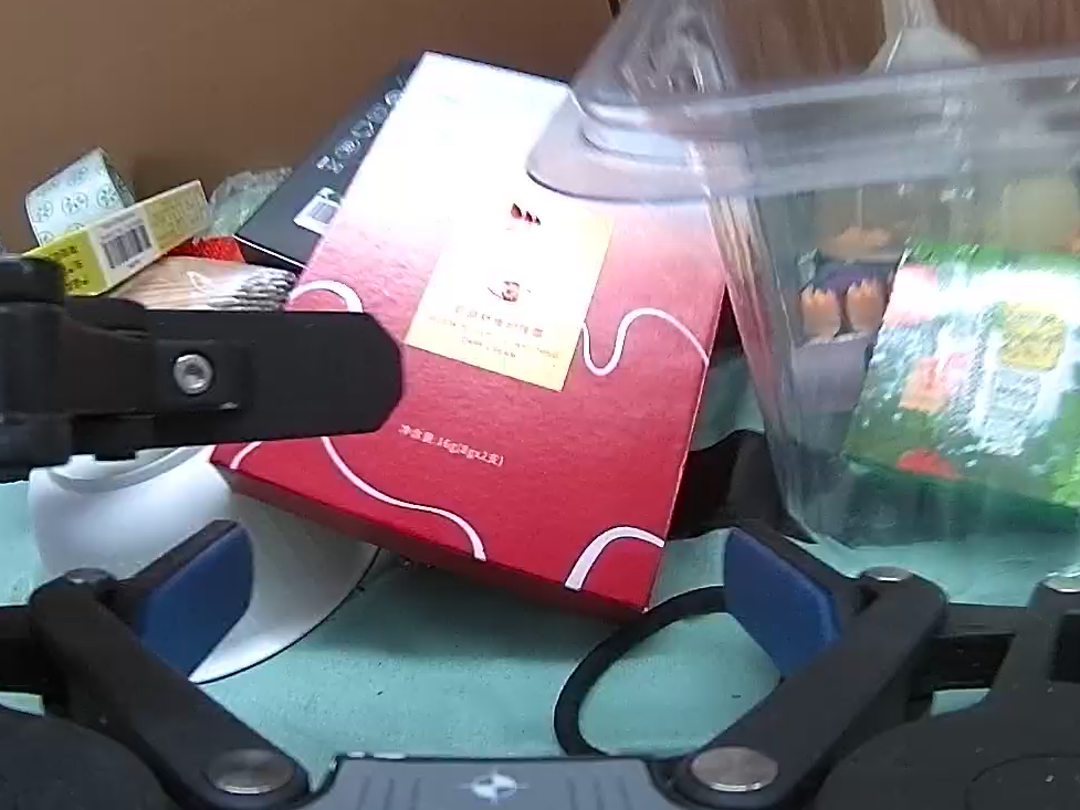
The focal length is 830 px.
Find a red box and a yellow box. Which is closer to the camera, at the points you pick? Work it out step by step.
Red box: at (535, 475), depth: about 17.5 cm
Yellow box: at (117, 246), depth: about 23.6 cm
Depths: 17.5 < 23.6
Closer to the camera: red box
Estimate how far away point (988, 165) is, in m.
0.078
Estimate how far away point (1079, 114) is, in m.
0.074
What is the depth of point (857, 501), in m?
0.170
